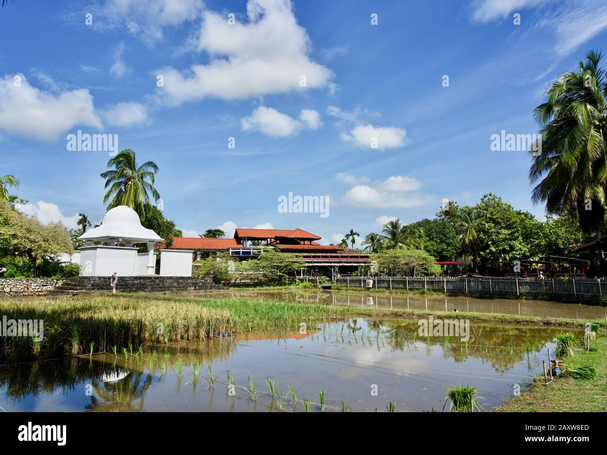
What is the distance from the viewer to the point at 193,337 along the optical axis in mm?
9672

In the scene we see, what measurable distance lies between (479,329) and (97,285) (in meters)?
18.3

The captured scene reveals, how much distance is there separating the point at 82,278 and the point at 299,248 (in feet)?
73.9

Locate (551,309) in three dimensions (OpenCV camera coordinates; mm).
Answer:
(10971, 3648, 16389)

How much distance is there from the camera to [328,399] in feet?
18.0

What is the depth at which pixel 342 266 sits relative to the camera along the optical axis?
39093mm

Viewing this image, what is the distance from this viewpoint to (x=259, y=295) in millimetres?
24953

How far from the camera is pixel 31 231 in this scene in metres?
20.5

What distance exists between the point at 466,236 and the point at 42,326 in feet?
118

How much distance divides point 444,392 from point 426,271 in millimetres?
28212

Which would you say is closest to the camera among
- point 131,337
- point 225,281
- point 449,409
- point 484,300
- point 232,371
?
point 449,409

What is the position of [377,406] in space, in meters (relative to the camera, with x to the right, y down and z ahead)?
(1.03, 2.50, 5.17)

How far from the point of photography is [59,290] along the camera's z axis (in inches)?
760

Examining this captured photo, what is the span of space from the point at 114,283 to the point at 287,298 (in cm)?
953

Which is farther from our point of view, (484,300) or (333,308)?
(484,300)

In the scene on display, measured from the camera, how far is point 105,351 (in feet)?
26.2

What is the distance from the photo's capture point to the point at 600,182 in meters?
16.2

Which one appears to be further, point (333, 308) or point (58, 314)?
point (333, 308)

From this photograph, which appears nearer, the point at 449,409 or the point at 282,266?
the point at 449,409

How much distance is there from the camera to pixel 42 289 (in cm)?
1980

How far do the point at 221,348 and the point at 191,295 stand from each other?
12744mm

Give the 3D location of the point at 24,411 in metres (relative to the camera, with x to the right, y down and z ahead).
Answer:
(-3.66, 2.43, 4.86)

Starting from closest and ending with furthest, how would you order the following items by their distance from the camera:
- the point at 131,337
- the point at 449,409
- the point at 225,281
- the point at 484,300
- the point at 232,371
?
1. the point at 449,409
2. the point at 232,371
3. the point at 131,337
4. the point at 484,300
5. the point at 225,281
